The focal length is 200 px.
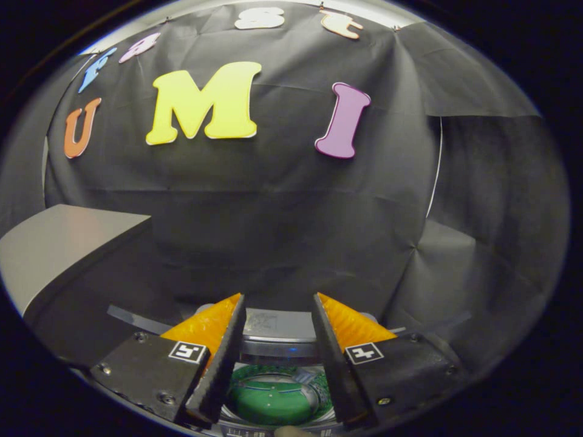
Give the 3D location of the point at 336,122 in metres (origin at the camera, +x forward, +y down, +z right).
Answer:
(0.484, -0.314, 0.130)

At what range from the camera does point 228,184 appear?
530mm

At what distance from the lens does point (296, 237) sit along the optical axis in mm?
621

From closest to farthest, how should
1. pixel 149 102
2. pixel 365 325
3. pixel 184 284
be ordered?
pixel 365 325 < pixel 149 102 < pixel 184 284

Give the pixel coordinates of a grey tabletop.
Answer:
(53, 243)

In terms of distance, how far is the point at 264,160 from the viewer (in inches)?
20.24

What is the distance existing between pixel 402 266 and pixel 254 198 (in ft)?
1.838

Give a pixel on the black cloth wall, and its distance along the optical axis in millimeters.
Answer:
(278, 230), 605 millimeters

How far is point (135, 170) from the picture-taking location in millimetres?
468

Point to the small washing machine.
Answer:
(278, 349)

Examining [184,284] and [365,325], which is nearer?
[365,325]

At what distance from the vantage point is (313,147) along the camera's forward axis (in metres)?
0.515

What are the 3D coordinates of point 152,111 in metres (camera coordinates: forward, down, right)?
(0.398, -0.391, -0.429)

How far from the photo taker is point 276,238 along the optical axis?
2.017 feet

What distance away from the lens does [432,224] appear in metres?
0.519

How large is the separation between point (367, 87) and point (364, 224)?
0.524m

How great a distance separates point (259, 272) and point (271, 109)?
599 millimetres

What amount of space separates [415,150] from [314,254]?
0.522 meters

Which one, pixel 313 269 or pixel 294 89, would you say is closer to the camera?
pixel 294 89

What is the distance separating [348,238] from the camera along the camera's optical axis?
2.084 ft
